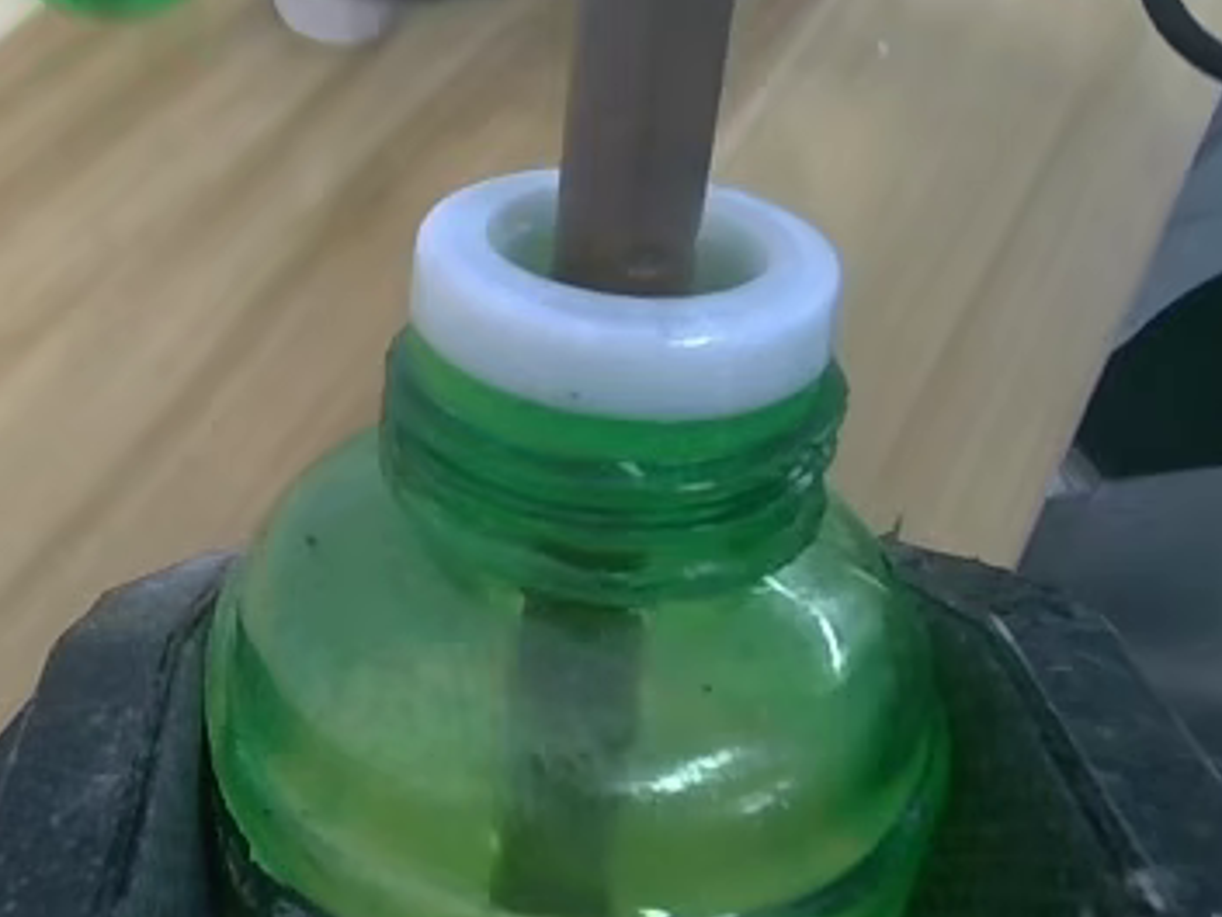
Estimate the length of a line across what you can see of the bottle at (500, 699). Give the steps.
True size ~ 4.0 cm
Opposite edges: (211, 725), (930, 662)
Apparent size = sqrt((930 - 211)**2 + (725 - 662)**2) = 722 px
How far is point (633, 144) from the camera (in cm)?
6.7
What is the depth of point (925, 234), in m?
0.310
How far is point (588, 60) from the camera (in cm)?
6.6
